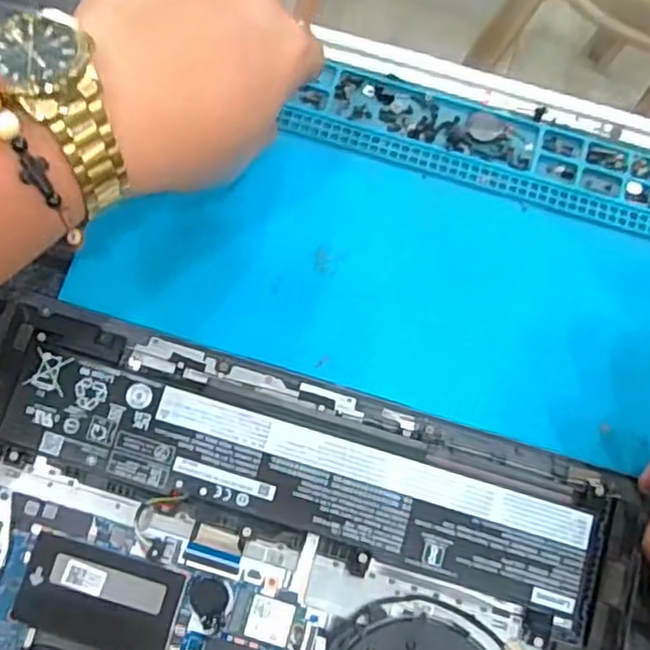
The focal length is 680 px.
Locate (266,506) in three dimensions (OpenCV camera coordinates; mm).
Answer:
(-30, 93, 337)

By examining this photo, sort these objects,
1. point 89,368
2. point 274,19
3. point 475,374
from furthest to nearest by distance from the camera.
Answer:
point 475,374, point 89,368, point 274,19

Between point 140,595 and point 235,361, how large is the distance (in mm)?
132

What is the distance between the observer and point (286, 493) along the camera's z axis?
1.114 ft

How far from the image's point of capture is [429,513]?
13.72 inches

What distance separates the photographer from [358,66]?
45.4 centimetres

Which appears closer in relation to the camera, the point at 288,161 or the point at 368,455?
the point at 368,455

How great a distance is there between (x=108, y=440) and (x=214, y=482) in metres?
0.059

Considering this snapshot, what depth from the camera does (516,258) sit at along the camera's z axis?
1.423 ft

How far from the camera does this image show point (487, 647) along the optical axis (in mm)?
333

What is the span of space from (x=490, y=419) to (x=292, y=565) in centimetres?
14.2

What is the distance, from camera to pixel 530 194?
0.446m

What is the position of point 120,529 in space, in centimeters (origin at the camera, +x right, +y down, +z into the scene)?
(-10.3, 10.3, 32.3)

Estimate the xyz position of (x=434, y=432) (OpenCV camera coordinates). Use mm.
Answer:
(57, 59, 369)

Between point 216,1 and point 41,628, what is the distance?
0.956 feet

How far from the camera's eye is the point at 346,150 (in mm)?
434

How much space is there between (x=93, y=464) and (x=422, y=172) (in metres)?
0.256

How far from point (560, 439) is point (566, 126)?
19.3cm

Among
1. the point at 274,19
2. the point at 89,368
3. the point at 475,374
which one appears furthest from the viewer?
the point at 475,374

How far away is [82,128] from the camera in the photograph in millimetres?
260

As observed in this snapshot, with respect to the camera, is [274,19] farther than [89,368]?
No

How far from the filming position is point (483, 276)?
428 mm
